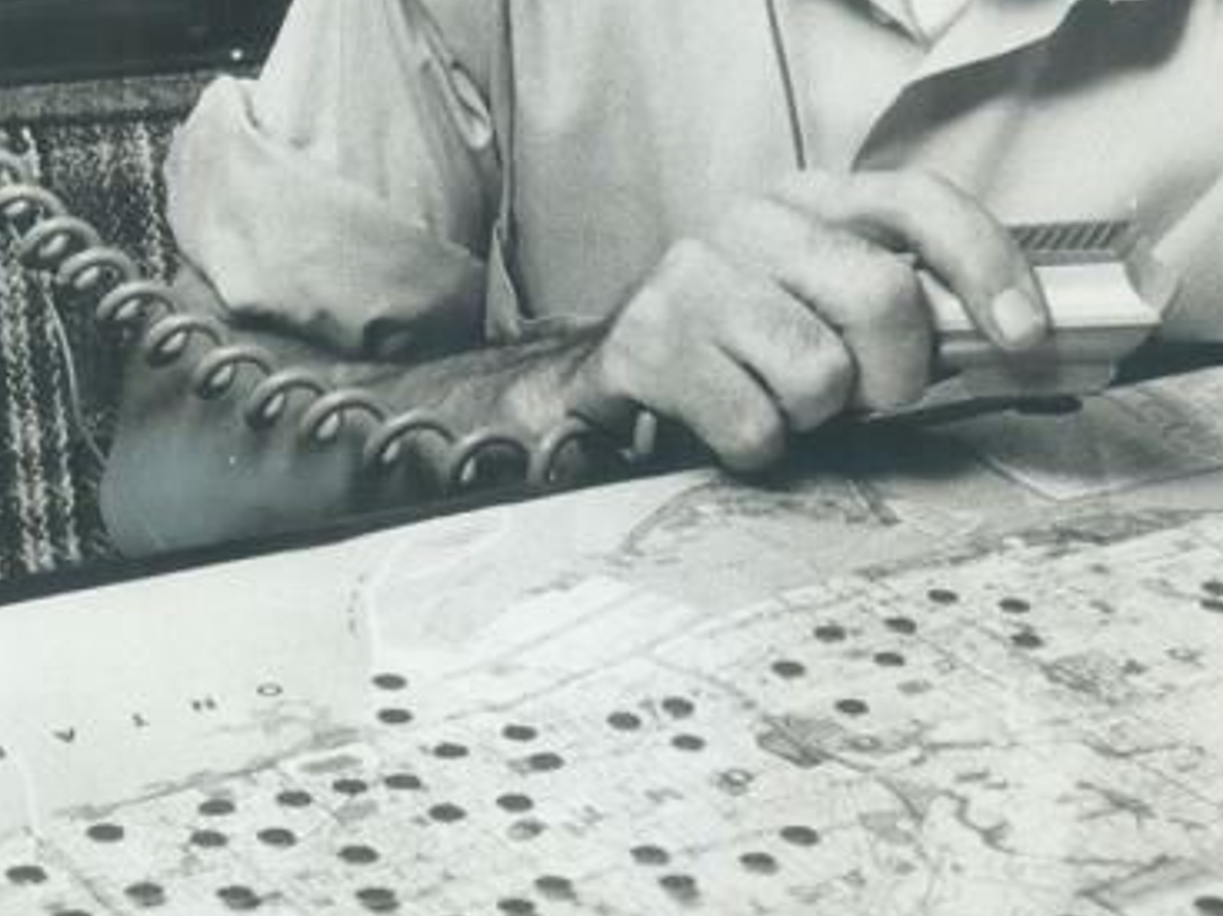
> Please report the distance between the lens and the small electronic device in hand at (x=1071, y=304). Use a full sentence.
The small electronic device in hand at (x=1071, y=304) sits 0.976 m from the camera.
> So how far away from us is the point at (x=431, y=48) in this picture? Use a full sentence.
The picture puts the point at (x=431, y=48) at a depth of 1.125 m.
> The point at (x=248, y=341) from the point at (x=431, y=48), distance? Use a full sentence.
The point at (x=248, y=341) and the point at (x=431, y=48) sit about 0.109 m from each other.
